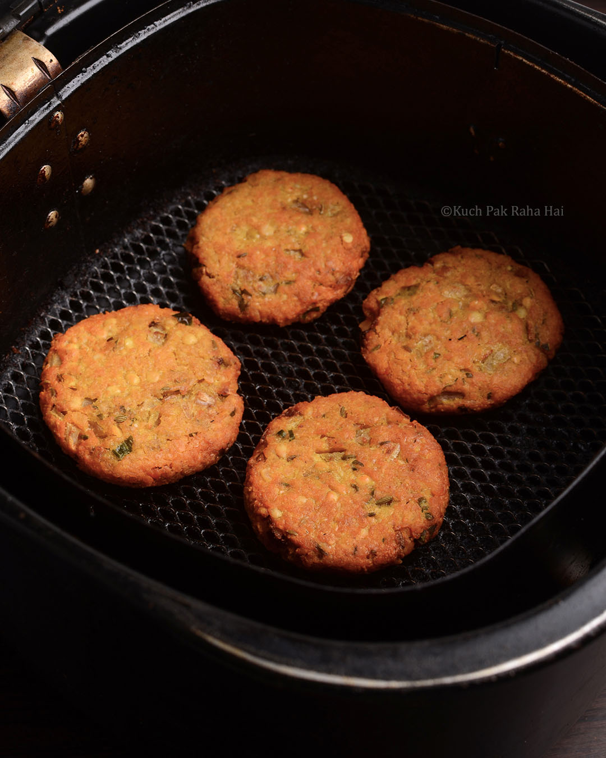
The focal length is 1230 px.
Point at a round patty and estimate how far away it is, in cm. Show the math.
Pixel: (142, 396)
Edges: (41, 383), (242, 407)
Size in pixels = √((242 − 41)² + (407 − 383)²) = 202 px
Real size ≈ 6.4 cm
Depth = focal length × real size / size in pixels = 1230 × 6.4 / 202 = 39.0 cm
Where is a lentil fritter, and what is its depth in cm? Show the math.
Pixel: (345, 484)
Edges: (244, 489), (447, 481)
Size in pixels = √((447 − 244)² + (489 − 481)²) = 203 px
Real size ≈ 6.1 cm
Depth = focal length × real size / size in pixels = 1230 × 6.1 / 203 = 37.0 cm
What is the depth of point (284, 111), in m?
0.440
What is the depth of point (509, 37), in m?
0.392
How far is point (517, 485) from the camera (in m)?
0.386
